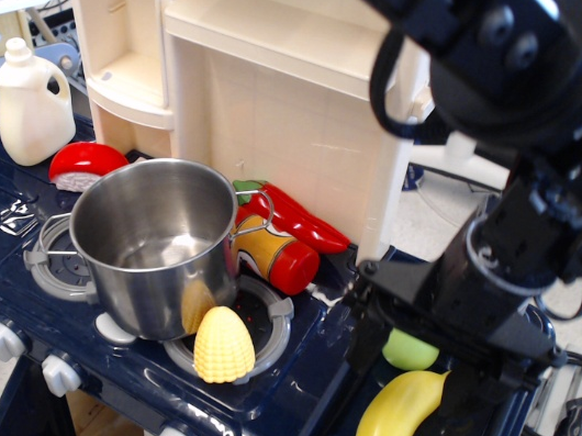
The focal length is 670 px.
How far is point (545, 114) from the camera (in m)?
0.163
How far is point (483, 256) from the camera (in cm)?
27.1
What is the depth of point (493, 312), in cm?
28.9
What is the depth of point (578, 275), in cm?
25.8
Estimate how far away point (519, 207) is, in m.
0.257
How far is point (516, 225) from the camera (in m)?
0.259
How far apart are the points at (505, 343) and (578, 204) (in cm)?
8.1
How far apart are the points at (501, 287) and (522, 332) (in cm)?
5.8
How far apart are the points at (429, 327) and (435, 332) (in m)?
0.003
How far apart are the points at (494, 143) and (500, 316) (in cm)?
13.8
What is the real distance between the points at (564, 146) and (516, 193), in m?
0.057
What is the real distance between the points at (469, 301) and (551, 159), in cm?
10.0
